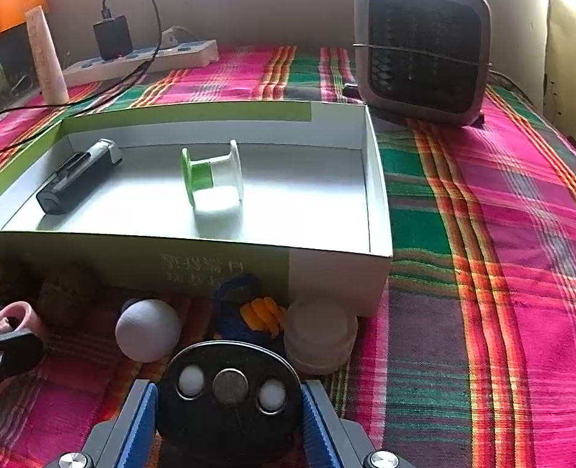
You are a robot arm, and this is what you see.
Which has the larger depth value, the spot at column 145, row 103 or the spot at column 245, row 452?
The spot at column 145, row 103.
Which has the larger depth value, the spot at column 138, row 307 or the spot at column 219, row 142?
The spot at column 219, row 142.
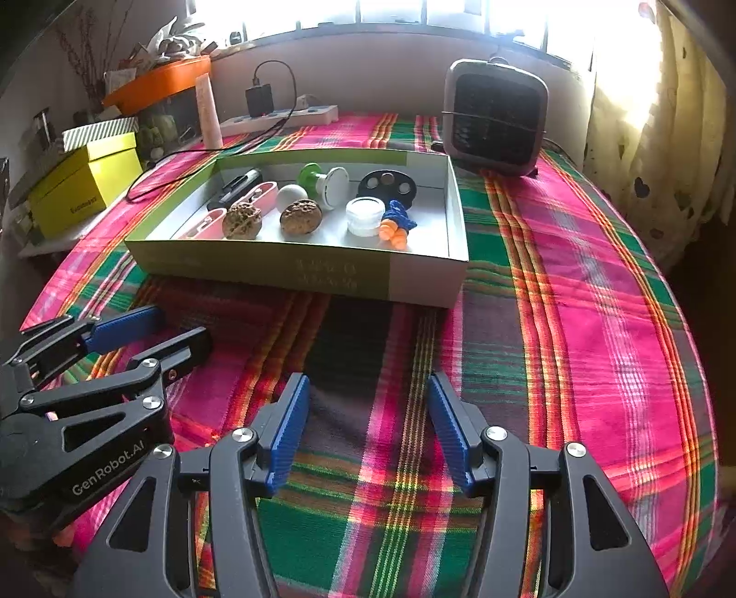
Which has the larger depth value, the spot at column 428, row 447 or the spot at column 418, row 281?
The spot at column 418, row 281.
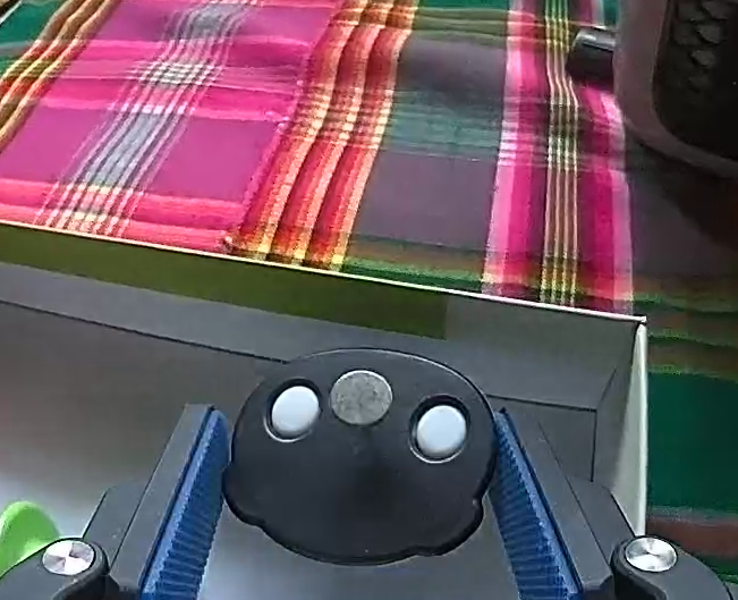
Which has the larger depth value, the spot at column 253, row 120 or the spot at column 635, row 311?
The spot at column 253, row 120.
